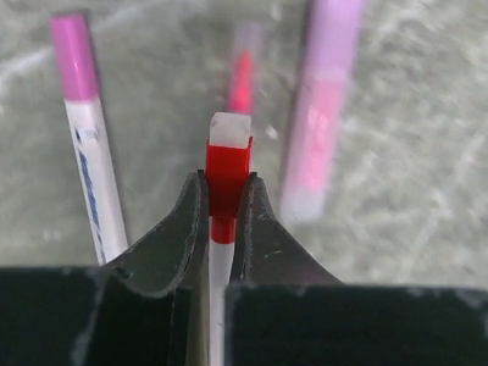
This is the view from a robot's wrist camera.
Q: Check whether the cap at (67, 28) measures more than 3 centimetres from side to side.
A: No
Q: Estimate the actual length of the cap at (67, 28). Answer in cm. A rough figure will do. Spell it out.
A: Three centimetres
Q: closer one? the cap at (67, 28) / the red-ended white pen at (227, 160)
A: The red-ended white pen
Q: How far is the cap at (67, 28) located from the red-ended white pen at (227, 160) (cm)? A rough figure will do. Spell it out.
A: Eight centimetres
